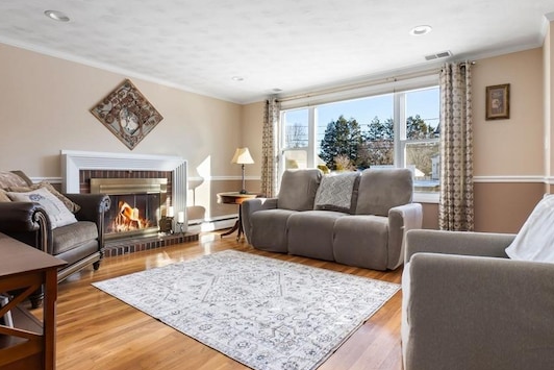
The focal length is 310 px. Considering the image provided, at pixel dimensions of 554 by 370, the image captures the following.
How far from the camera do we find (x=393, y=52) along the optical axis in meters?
3.39

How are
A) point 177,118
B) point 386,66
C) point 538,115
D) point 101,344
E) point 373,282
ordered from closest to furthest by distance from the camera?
point 101,344 → point 373,282 → point 538,115 → point 386,66 → point 177,118

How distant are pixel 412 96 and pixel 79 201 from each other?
3.99 meters

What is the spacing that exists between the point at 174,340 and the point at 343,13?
271cm

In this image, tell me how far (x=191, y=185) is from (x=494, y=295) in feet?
14.7

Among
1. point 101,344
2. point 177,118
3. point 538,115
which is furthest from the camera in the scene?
point 177,118

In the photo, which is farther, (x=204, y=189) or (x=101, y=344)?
(x=204, y=189)

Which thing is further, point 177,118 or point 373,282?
point 177,118

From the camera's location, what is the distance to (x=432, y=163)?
381cm

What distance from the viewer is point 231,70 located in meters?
4.04

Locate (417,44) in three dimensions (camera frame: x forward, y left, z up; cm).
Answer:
(317, -148, 148)

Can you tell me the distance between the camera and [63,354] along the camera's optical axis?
5.22 ft

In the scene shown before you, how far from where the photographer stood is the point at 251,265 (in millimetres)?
3103

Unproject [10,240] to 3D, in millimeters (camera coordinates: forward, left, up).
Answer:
(1544, 1269, -263)

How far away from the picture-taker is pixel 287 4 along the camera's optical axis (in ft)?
8.10

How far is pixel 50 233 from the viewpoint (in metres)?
2.15

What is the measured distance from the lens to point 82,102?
375cm

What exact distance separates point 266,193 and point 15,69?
344 centimetres

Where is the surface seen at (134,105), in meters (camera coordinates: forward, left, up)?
(4.21, 1.89, 1.06)

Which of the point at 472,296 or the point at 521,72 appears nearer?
the point at 472,296

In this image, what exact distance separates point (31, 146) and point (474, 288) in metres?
4.08

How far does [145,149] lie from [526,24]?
14.9 feet

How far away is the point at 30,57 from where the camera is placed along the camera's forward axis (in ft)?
11.0
